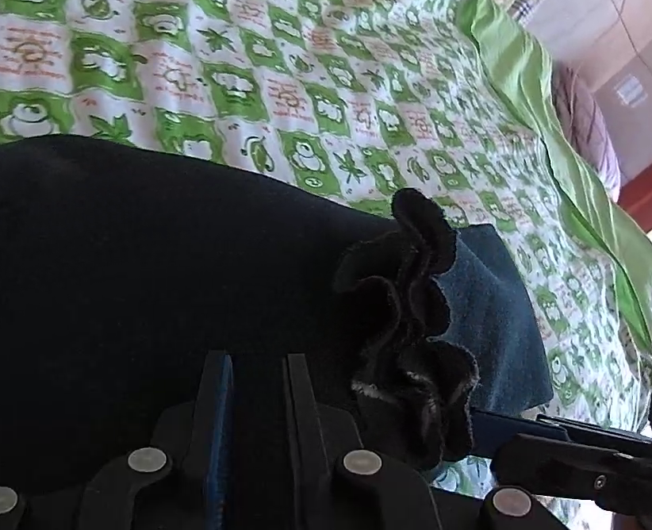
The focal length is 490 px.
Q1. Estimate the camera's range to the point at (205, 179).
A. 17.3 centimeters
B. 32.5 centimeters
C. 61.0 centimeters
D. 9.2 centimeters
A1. A.

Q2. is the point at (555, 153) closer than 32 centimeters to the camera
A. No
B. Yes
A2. A.

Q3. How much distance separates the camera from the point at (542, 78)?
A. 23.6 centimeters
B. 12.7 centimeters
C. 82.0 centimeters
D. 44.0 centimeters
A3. C.

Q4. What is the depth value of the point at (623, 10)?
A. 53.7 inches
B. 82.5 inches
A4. A.

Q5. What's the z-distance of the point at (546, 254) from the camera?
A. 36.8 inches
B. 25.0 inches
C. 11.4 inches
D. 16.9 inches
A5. D.

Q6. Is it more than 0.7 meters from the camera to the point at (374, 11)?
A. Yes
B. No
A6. B.

